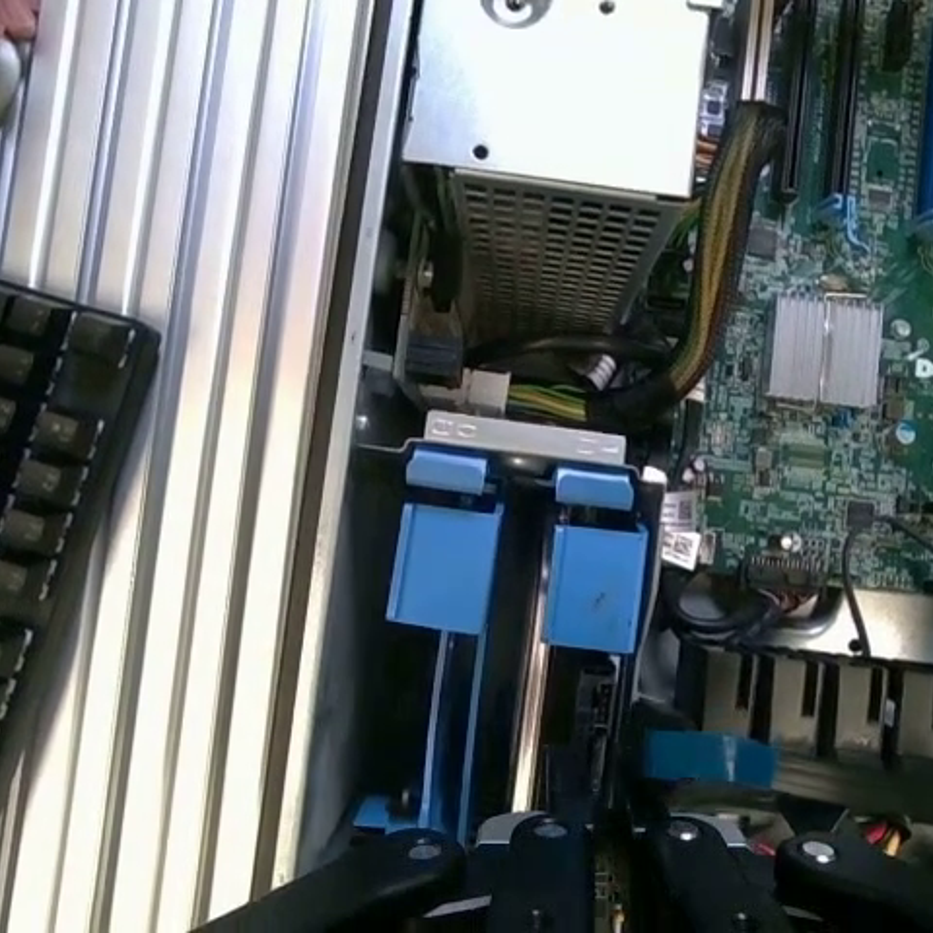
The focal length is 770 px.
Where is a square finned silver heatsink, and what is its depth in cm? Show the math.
Location: (827, 335)
Edge pixels: (821, 403), (829, 296)
Span in the image = √((829 - 821)² + (403 - 296)²) = 107 px
True span ≈ 4.4 cm
Depth = focal length · true span / span in the image = 770 · 4.4 / 107 = 31.7 cm
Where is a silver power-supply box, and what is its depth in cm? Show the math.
Location: (554, 107)
Edge pixels: (446, 170), (691, 170)
Span in the image = 691 - 446 = 245 px
True span ≈ 5.2 cm
Depth = focal length · true span / span in the image = 770 · 5.2 / 245 = 16.3 cm
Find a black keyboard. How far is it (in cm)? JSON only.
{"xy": [32, 380], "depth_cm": 28.6}
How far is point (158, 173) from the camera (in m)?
0.33
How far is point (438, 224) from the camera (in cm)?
19.4
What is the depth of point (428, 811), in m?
0.19
